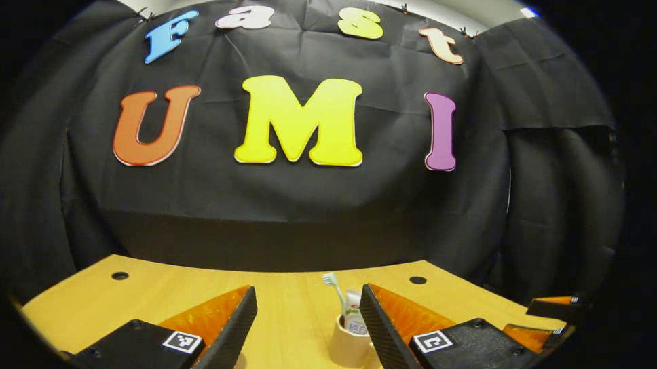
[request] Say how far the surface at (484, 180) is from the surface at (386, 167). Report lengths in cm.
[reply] About 44.6 centimeters
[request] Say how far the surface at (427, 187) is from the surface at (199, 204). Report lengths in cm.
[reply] About 66.7 centimeters
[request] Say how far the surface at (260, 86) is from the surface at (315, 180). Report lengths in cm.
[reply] About 34.3 centimeters
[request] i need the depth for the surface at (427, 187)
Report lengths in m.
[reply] About 0.646 meters
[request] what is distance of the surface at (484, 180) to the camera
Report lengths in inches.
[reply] About 27.4 inches
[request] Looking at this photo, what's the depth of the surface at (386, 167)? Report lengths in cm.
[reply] About 63.6 centimeters
